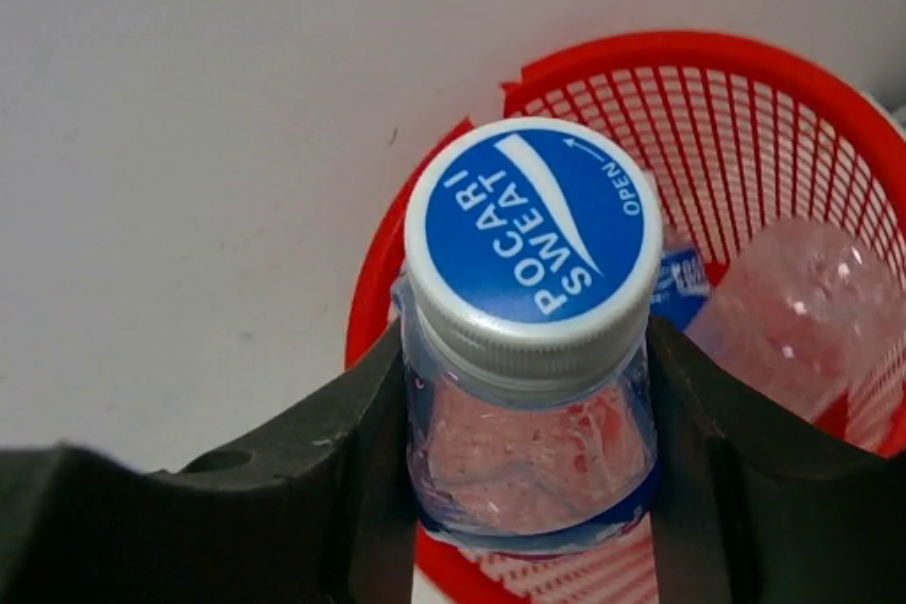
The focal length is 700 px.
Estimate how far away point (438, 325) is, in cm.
9.2
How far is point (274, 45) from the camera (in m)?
0.30
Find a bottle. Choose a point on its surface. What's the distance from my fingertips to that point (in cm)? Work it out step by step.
Where the fingertips would meet: pixel (534, 331), depth ≈ 14.9 cm
Bottle: pixel (532, 221), depth ≈ 9.4 cm
Forward = object depth − fingertip depth = 9.4 − 14.9 = -5.5 cm
Right of the fingertips ≈ 0.0 cm
Down from the fingertips ≈ -2.3 cm
Distance = √(forward² + right² + down²) = √((-5.5)² + 0.0² + (-2.3)²) = 6.0 cm
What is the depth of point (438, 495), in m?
0.11
